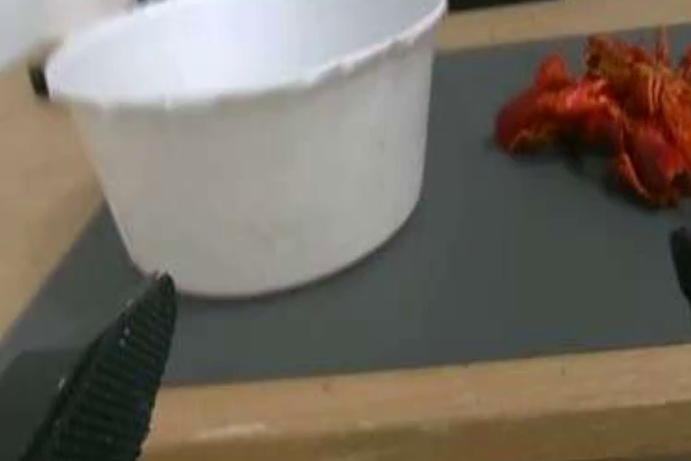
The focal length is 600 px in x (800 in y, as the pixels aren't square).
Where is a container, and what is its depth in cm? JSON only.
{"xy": [251, 125], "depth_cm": 28.1}
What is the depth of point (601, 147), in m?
0.41
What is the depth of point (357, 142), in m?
0.31
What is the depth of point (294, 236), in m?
0.32
